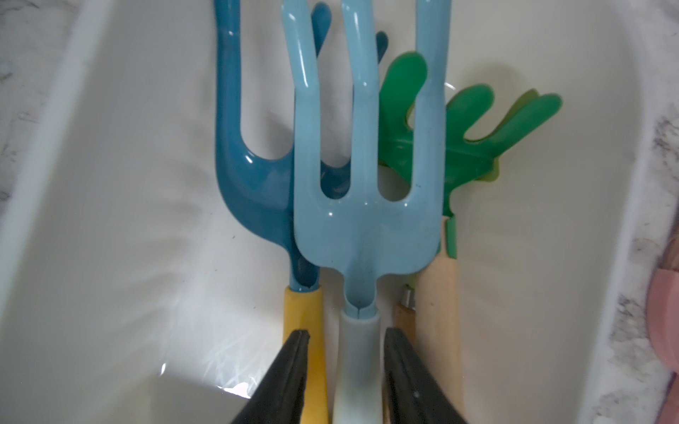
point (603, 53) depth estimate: 3 inches
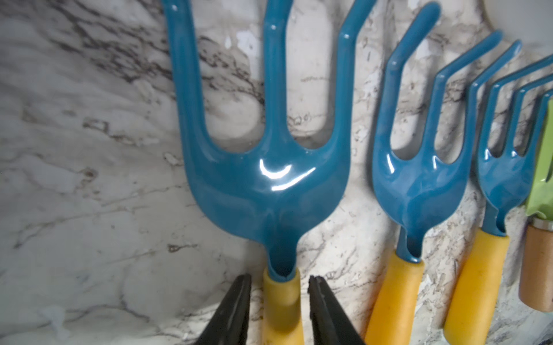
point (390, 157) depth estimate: 4 inches
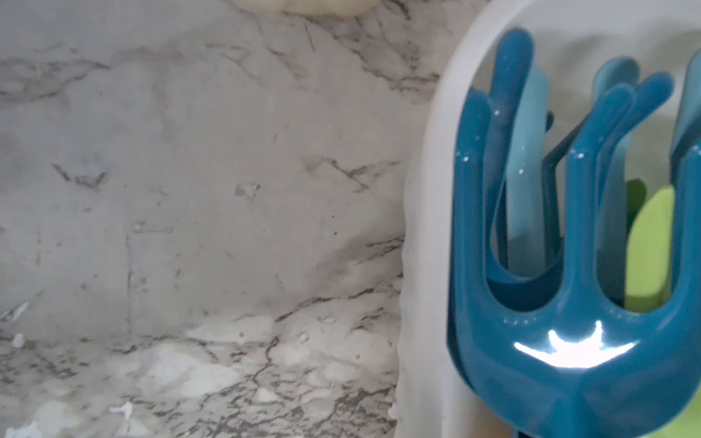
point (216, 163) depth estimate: 5 inches
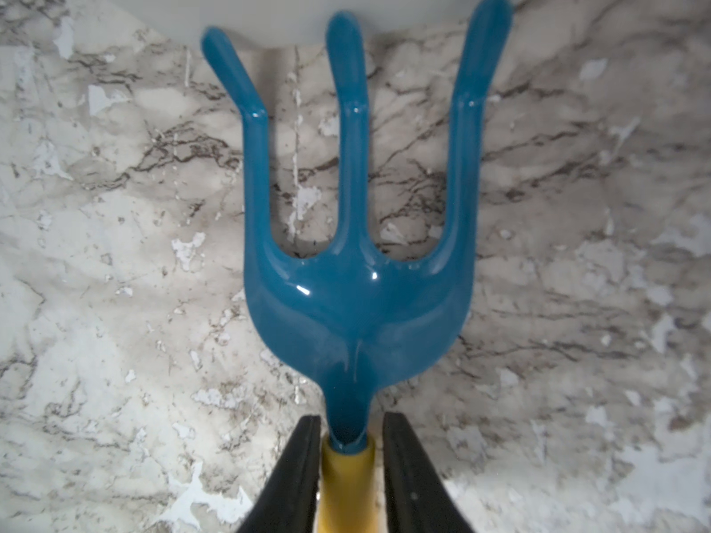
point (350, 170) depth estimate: 4 inches
